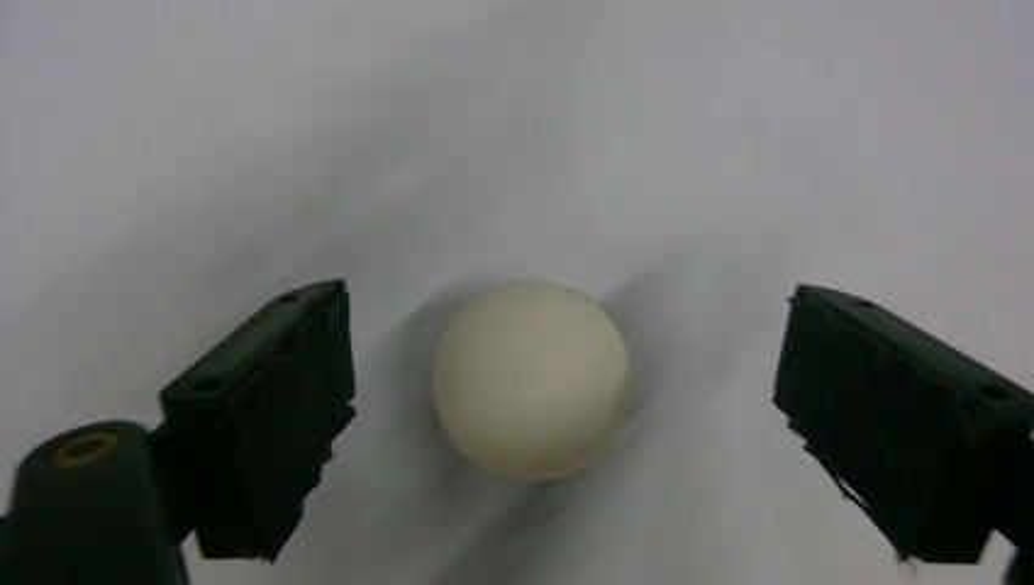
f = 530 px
In the real world, how wide is the cream ball? I need it in cm. A rough figure will do. Number only. 4
Estimate the distance between the camera and the cream ball. I need it in cm. A rough figure will do. Number only. 9
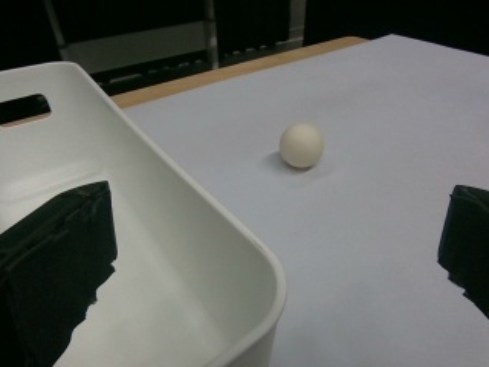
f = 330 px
In the real world, how wide is the ball? I need it in cm. A rough figure will do. Number only. 4
Estimate the distance between the camera and the ball. I need it in cm. A rough figure will do. Number only. 29
